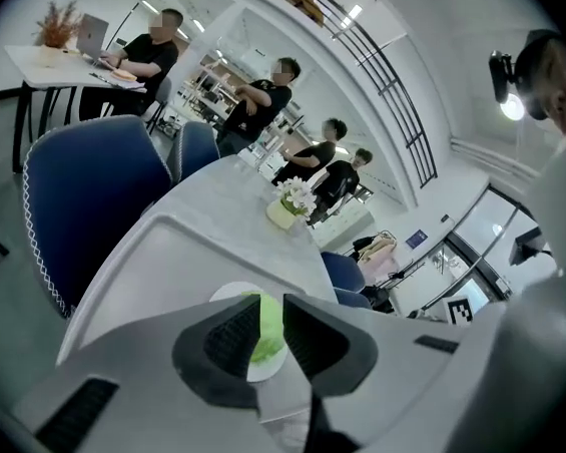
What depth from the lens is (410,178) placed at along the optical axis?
270.7 centimetres

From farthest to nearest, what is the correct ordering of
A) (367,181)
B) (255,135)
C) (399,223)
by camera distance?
1. (367,181)
2. (399,223)
3. (255,135)

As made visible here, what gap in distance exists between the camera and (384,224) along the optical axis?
3.550m

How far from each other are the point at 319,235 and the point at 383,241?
6.141 feet

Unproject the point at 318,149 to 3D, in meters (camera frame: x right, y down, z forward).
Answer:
(0.390, -0.834, 1.526)

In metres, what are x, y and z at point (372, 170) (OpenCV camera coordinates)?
(2.723, -1.671, 4.104)

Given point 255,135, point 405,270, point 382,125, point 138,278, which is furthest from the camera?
point 405,270

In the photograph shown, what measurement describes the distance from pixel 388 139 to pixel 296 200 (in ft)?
9.881

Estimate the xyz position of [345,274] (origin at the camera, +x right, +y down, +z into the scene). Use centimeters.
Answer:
(40.0, 30.5, 91.8)

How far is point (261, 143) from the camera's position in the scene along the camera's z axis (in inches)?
98.02

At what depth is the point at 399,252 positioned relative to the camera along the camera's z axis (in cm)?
278.2

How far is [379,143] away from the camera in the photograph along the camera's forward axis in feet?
7.625

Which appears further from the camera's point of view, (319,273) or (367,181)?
(367,181)

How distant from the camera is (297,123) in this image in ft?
6.944

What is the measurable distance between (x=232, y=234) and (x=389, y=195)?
4843mm

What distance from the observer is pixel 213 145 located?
66.8 cm

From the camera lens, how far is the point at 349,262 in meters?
0.991

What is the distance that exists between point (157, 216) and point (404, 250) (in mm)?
3810

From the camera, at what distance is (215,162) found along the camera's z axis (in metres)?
0.577

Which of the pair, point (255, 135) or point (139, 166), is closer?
point (139, 166)

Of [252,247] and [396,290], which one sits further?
[396,290]

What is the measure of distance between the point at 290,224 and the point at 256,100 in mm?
1064

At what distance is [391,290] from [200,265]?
378.4 centimetres
